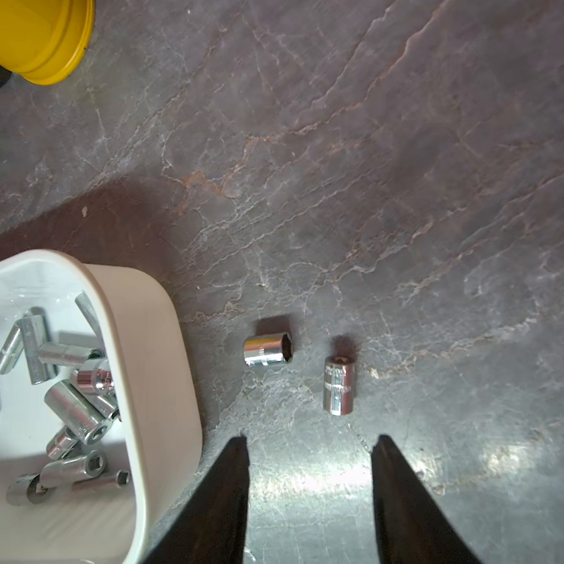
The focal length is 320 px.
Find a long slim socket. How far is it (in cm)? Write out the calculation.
Location: (83, 466)
Endpoints: (39, 478), (105, 461)
Size in pixels = √((105 − 39)² + (478 − 461)²) = 68 px
Real size ≈ 5.0 cm
Distance = focal length × real size / size in pixels = 320 × 5.0 / 68 = 23.5 cm
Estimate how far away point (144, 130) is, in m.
0.22
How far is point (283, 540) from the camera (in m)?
0.20
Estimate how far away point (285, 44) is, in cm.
18.7
